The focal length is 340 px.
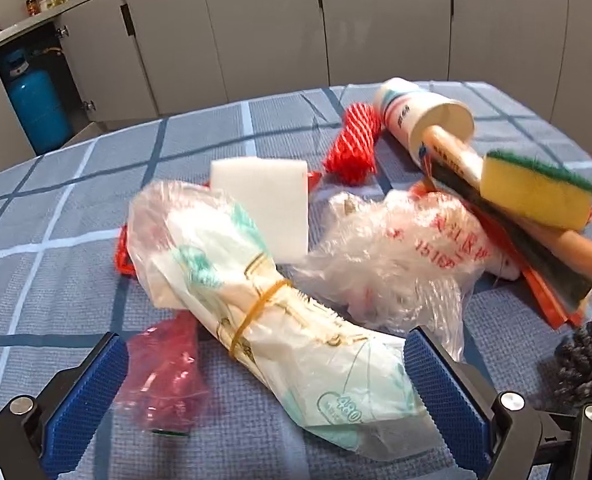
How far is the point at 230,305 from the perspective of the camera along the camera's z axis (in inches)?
5.21

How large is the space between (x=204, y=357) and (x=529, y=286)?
210 millimetres

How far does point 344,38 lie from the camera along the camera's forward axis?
1.013 meters

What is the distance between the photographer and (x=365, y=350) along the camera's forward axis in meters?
0.123

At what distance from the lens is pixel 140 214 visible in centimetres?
14.6

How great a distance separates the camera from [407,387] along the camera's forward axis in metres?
0.114

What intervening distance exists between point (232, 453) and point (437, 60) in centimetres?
119.5

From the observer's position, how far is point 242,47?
1.126 metres

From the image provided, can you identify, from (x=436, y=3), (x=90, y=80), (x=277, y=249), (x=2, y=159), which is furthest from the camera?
(x=90, y=80)

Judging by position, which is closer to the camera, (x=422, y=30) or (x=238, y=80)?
(x=422, y=30)

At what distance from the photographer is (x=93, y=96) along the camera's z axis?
1.448 m

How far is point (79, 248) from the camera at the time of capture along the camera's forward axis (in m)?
0.254

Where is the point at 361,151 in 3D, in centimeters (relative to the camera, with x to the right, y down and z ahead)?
(5.0, -6.7, 25.4)

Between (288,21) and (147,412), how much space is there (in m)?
1.208

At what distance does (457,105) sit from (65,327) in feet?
1.146

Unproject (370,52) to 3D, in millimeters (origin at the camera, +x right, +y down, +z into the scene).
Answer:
(263, -628, 1023)

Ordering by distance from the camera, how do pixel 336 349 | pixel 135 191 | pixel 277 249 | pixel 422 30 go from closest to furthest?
pixel 336 349 < pixel 277 249 < pixel 135 191 < pixel 422 30

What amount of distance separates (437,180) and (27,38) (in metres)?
1.935

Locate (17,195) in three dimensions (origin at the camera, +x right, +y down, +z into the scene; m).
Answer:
(-0.350, -0.057, 0.330)

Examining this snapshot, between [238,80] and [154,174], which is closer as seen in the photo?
[154,174]

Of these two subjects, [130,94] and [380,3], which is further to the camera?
[130,94]

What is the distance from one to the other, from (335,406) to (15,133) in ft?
5.453

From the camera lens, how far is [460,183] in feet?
0.691
